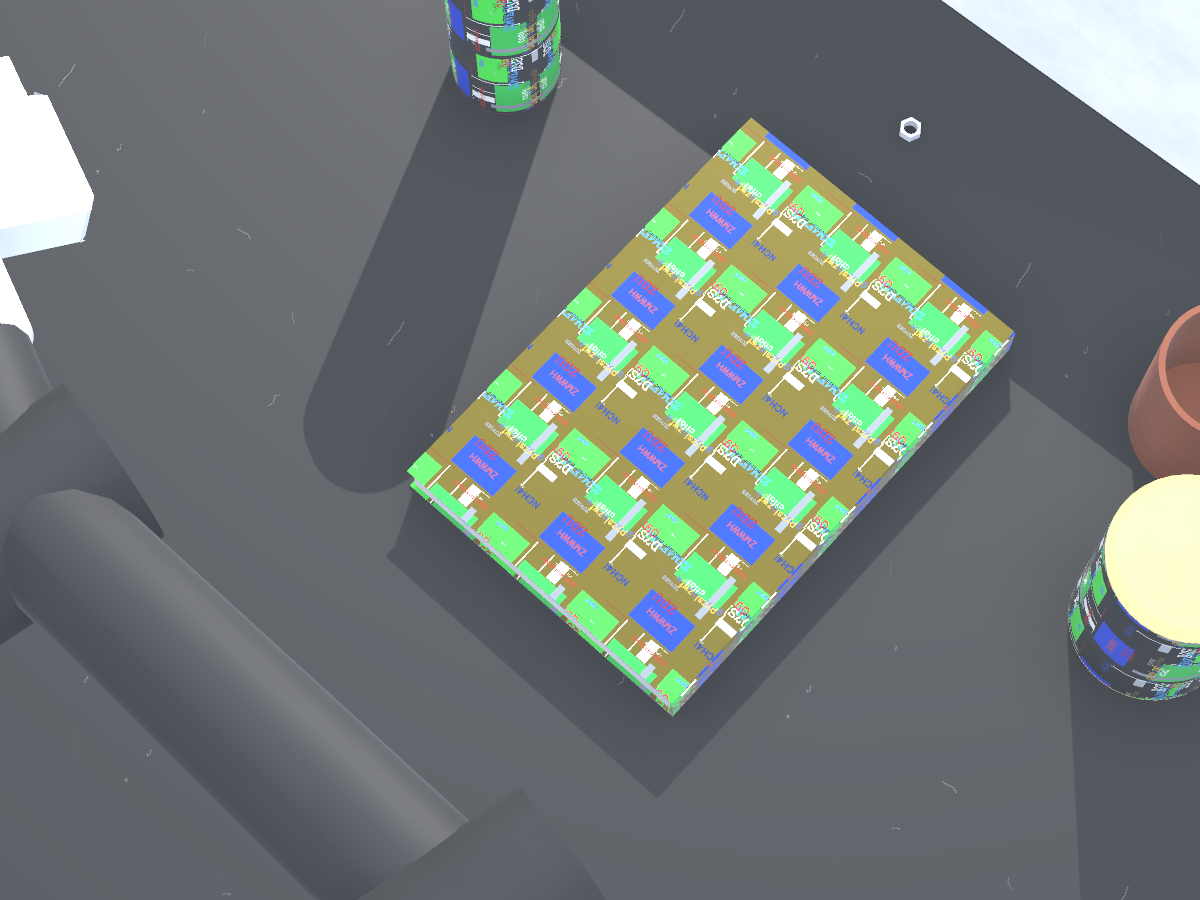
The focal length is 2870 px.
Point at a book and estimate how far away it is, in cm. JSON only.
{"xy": [710, 413], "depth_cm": 131.7}
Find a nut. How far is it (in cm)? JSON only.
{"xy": [912, 123], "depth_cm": 138.5}
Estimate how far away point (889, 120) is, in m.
1.39
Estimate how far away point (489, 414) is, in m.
1.32
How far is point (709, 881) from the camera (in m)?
1.27
